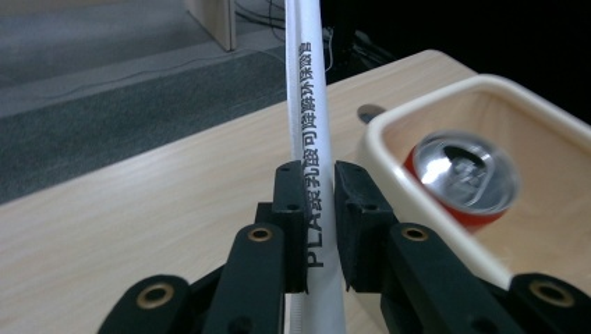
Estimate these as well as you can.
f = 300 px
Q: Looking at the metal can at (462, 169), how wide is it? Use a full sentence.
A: A grasp on the metal can at (462, 169) requires a jaw opening of about 5.3 cm.
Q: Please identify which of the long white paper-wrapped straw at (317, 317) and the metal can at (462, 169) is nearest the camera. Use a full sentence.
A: Between the long white paper-wrapped straw at (317, 317) and the metal can at (462, 169), the lens is nearest to the long white paper-wrapped straw.
